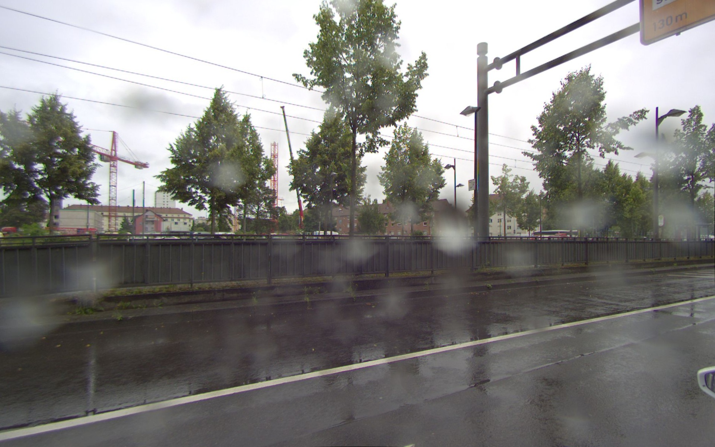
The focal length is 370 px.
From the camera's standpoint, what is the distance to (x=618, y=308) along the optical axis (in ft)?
22.5

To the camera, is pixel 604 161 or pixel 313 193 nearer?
pixel 313 193

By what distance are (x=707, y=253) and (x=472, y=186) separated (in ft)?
56.1

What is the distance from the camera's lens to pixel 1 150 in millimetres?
21247

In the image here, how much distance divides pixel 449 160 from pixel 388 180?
6.27 meters

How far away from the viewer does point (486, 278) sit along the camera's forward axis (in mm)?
9533

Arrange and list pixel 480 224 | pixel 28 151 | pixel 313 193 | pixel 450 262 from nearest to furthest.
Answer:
pixel 450 262 → pixel 480 224 → pixel 28 151 → pixel 313 193

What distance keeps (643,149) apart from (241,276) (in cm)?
1827

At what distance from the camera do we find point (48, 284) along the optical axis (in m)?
5.74

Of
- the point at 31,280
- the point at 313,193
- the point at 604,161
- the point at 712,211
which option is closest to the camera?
the point at 31,280

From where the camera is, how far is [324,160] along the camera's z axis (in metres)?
30.4

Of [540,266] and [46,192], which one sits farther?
[46,192]

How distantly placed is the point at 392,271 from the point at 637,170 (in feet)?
242

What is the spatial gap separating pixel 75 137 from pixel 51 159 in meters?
2.17

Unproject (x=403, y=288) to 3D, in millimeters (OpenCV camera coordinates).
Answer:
(974, 1348, 8213)

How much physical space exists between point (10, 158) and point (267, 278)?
24.7m

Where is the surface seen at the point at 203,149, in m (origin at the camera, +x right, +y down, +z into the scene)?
(-11.62, -5.45, 27.12)

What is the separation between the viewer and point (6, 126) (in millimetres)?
21719

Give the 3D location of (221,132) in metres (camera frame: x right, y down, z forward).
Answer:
(-10.21, -6.63, 27.04)

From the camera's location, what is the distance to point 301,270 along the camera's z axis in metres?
7.77

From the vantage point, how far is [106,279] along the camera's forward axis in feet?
19.8

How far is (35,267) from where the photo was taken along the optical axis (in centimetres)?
556

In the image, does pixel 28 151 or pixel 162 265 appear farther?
pixel 28 151
